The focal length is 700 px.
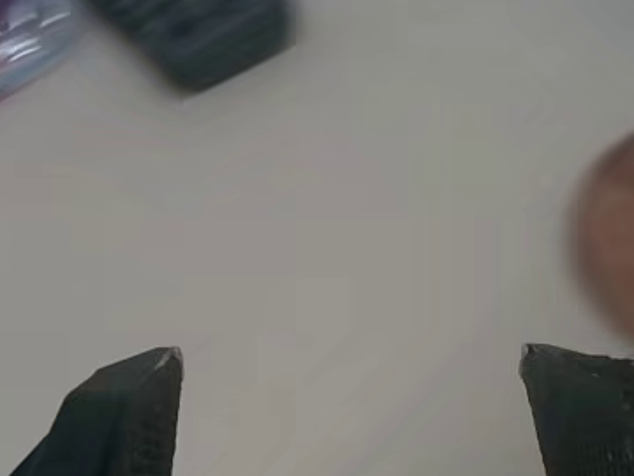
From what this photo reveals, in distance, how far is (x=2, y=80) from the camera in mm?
496

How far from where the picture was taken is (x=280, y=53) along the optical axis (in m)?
0.447

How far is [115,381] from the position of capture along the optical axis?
0.262 ft

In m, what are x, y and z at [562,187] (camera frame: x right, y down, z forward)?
(0.106, -0.021, 0.309)

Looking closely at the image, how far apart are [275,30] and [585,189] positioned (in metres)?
0.218

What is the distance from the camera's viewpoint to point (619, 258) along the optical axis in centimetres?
26.7

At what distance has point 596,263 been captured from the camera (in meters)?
0.267

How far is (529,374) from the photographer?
10.4cm

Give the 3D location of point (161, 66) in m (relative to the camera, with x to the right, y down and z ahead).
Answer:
(-0.095, -0.104, 0.435)

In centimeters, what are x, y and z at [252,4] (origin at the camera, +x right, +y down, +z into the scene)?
(-3.8, -13.6, 42.1)

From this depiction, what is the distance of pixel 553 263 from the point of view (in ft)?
0.923

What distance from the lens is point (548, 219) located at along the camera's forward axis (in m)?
0.298

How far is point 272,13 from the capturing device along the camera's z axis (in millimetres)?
427
